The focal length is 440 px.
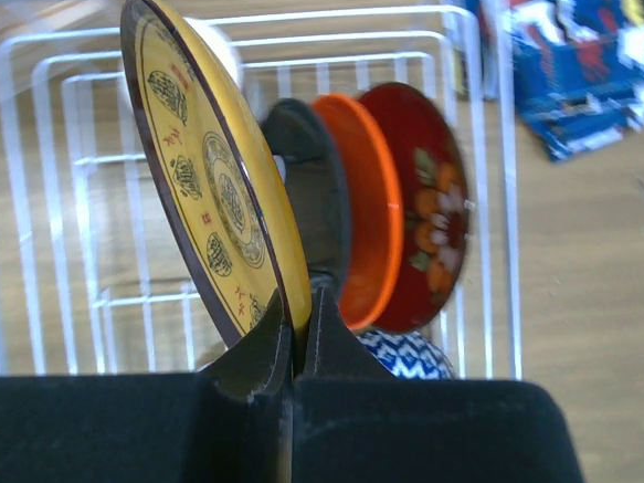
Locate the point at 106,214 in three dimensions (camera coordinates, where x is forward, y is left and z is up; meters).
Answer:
(0.351, 0.175, 0.022)

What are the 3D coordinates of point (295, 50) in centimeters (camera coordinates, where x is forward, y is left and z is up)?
(34.6, 2.1, 15.3)

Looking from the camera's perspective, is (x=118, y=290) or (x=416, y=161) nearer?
(x=416, y=161)

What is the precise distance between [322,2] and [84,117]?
21.1cm

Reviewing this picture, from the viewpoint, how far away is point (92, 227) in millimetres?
351

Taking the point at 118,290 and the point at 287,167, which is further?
the point at 118,290

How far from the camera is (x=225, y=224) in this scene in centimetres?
19.6

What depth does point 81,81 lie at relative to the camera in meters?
0.342

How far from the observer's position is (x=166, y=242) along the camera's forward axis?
0.354 metres

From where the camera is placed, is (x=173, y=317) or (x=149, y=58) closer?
(x=149, y=58)

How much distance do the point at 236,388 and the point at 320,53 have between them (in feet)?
1.071

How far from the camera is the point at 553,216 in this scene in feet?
1.186

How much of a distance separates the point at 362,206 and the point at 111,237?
226 millimetres

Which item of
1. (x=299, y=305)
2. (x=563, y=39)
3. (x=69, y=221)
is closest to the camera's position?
(x=299, y=305)

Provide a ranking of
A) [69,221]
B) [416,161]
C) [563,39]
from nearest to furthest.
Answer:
1. [416,161]
2. [563,39]
3. [69,221]

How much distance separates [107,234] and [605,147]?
1.374 ft

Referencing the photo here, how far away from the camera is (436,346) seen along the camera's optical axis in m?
0.343

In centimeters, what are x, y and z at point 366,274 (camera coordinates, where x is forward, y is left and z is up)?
(24.6, -2.5, -1.9)

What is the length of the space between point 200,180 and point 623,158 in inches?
13.82

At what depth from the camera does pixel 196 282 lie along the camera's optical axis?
8.43 inches

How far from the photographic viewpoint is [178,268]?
0.355 m

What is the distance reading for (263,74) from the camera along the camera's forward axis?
1.132 feet

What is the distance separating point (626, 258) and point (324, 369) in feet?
1.267
